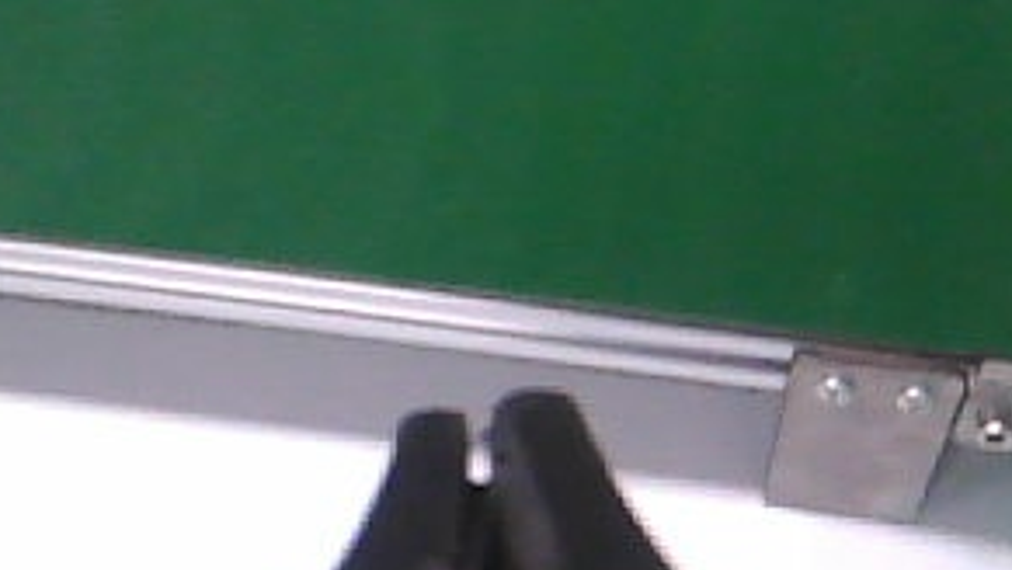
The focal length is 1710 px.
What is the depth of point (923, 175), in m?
0.365
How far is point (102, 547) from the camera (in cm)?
39.1
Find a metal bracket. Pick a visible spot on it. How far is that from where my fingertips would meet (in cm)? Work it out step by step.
Where the fingertips would meet: pixel (516, 537), depth ≈ 11.7 cm
Metal bracket: pixel (867, 422), depth ≈ 35.6 cm
Forward = object depth - fingertip depth = 35.6 - 11.7 = 23.9 cm
Right of the fingertips ≈ 7.9 cm
Down from the fingertips ≈ 4.2 cm
Total distance = √(forward² + right² + down²) = √(23.9² + 7.9² + 4.2²) = 25.5 cm
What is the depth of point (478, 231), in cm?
35.8
